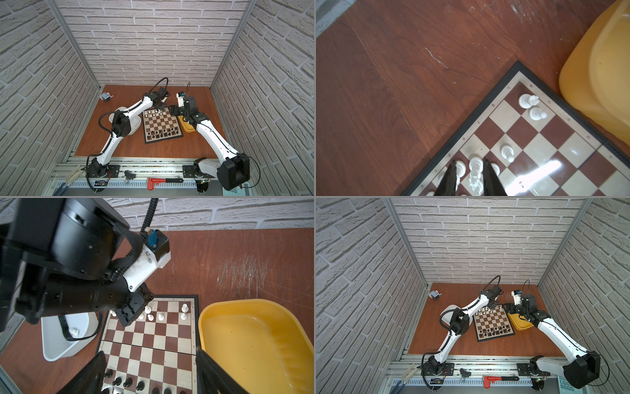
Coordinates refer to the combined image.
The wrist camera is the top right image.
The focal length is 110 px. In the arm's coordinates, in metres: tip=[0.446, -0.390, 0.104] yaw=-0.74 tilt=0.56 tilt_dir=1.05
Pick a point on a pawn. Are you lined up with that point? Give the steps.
Pawn: at (536, 113)
Going straight down, the gripper lands at: (475, 142)
Offset right in the picture ~ 0.082 m
Offset up in the picture ~ 0.039 m
Picture right, in the arm's axes = (cos(yaw), sin(yaw)) = (cos(-0.74), sin(-0.74)) = (0.738, -0.674)
Picture up, in the arm's axes = (-sin(yaw), cos(yaw)) = (0.674, 0.738)
Move = offset right * picture right + offset up * picture up = 0.082 * (0.738, -0.674) + 0.039 * (0.674, 0.738) = (0.087, -0.026) m
New position = tip + move = (0.446, -0.390) + (0.087, -0.026) = (0.533, -0.416) m
Distance to move = sqrt(0.087**2 + (-0.026)**2) = 0.091 m
Lined up (within 0.02 m)? 0.091 >= 0.02, so no
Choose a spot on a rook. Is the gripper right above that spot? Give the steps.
Rook: at (525, 101)
Going straight down, the gripper lands at: (475, 142)
Offset right in the picture ~ 0.068 m
Offset up in the picture ~ 0.056 m
Picture right, in the arm's axes = (cos(yaw), sin(yaw)) = (cos(-0.74), sin(-0.74)) = (0.738, -0.674)
Picture up, in the arm's axes = (-sin(yaw), cos(yaw)) = (0.674, 0.738)
Move = offset right * picture right + offset up * picture up = 0.068 * (0.738, -0.674) + 0.056 * (0.674, 0.738) = (0.088, -0.005) m
New position = tip + move = (0.446, -0.390) + (0.088, -0.005) = (0.534, -0.395) m
Distance to move = sqrt(0.088**2 + (-0.005)**2) = 0.088 m
Lined up (within 0.02 m)? 0.088 >= 0.02, so no
